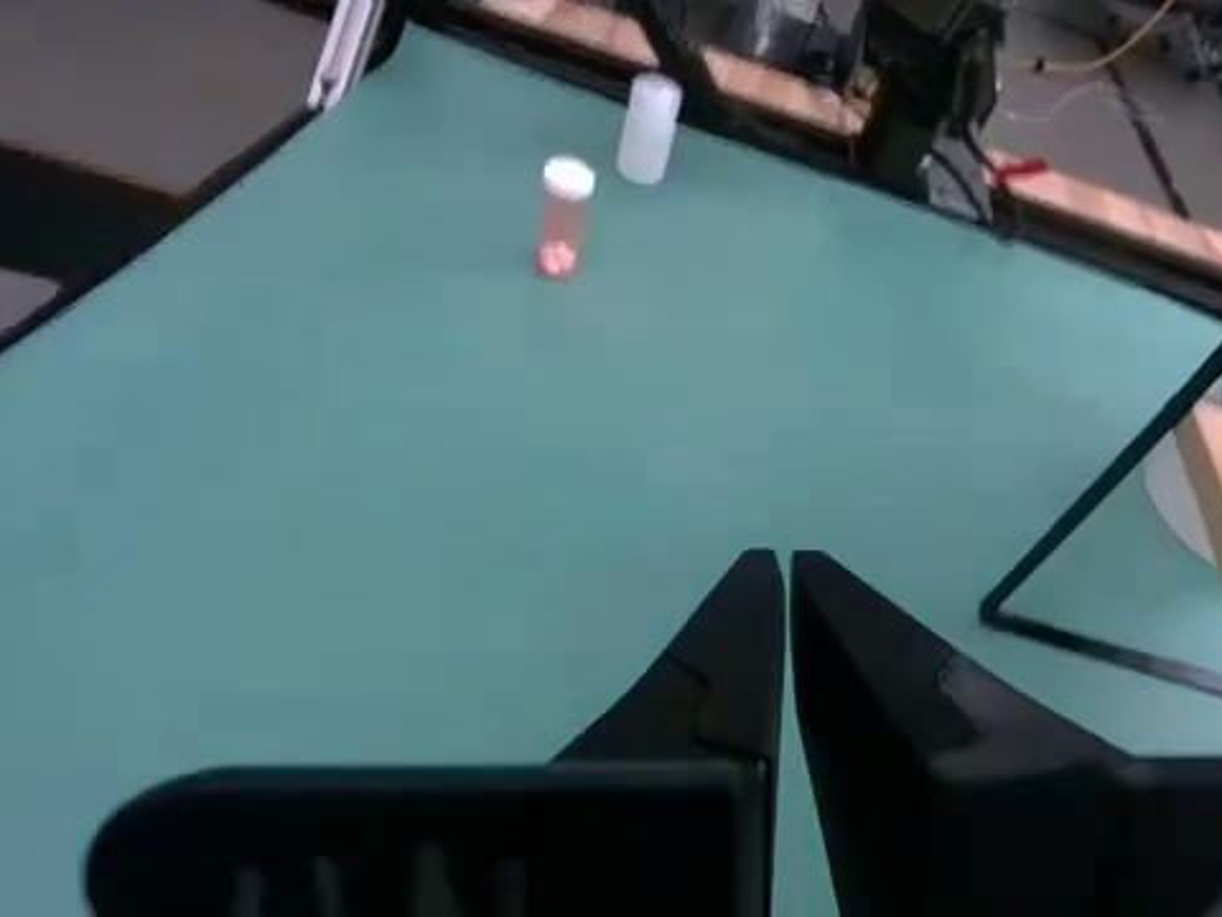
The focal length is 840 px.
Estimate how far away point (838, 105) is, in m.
0.67
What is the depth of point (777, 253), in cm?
54.0
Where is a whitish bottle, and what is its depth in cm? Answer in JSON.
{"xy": [653, 128], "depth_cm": 54.0}
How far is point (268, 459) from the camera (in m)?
0.34
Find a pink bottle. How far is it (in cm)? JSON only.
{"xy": [561, 217], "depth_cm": 44.1}
